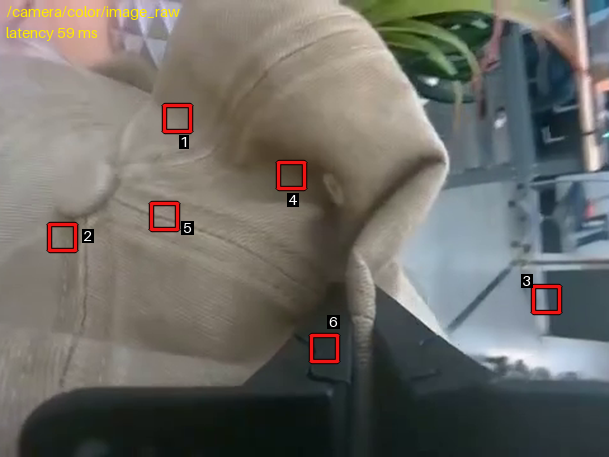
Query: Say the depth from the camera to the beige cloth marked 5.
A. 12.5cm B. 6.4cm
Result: A
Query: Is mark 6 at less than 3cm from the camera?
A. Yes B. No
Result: B
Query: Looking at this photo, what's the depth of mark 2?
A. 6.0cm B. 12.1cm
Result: B
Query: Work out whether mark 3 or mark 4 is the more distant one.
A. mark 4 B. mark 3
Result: B
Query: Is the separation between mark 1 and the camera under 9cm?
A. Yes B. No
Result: B
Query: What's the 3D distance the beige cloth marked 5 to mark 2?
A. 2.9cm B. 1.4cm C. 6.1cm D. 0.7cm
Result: A
